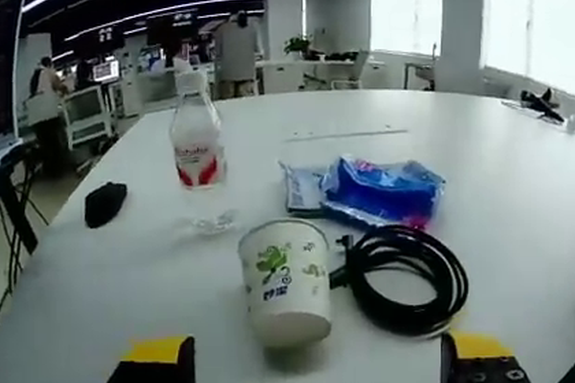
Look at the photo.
Give me the width of the white paper cup located at (x=284, y=253), please. Roughly is fine.
Answer: about 6 cm
Give the depth of the white paper cup located at (x=284, y=253) relative to the camera. Roughly is fine.
Answer: about 20 cm
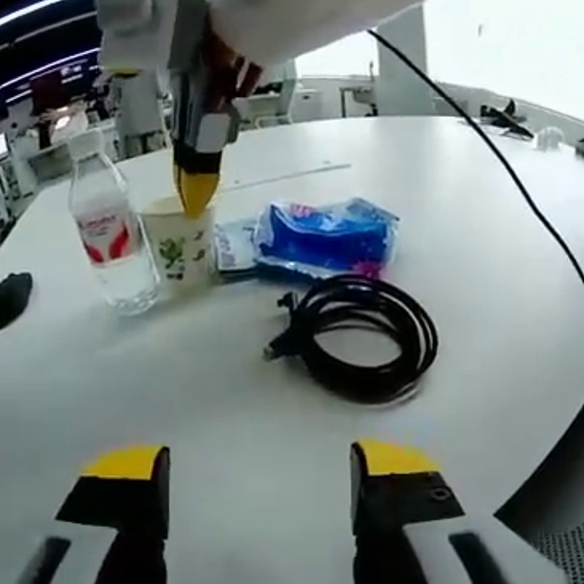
Give me the width of the paper cup located at (x=181, y=241), please. Roughly is fine.
Answer: about 6 cm
Give the depth of the black mouse located at (x=7, y=300) relative to the camera. Roughly is fine.
Answer: about 33 cm
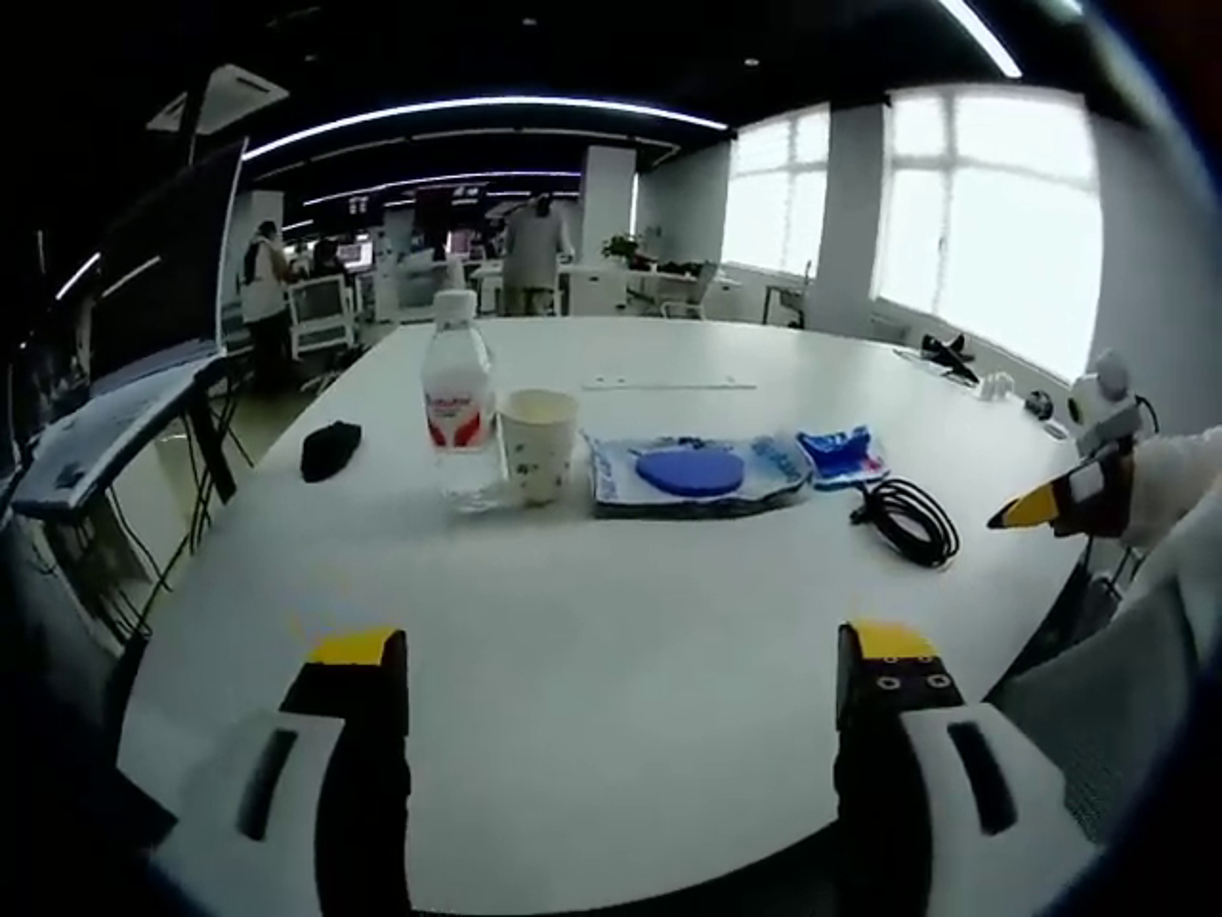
Give the depth of the paper cup located at (x=541, y=449) relative to the camera. Roughly is fine.
Answer: about 31 cm
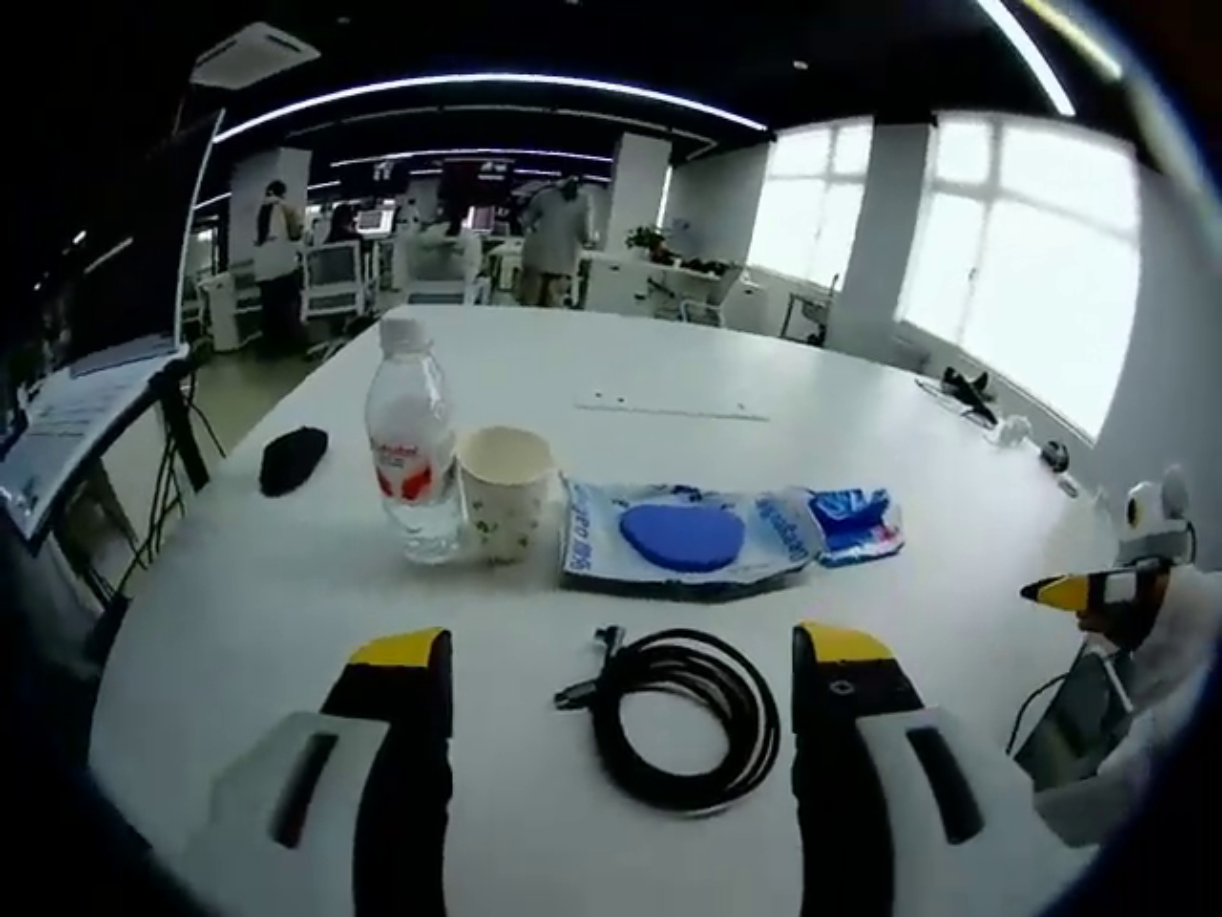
Give the depth of the paper cup located at (x=506, y=467) relative to the camera. Roughly is fine.
Answer: about 27 cm
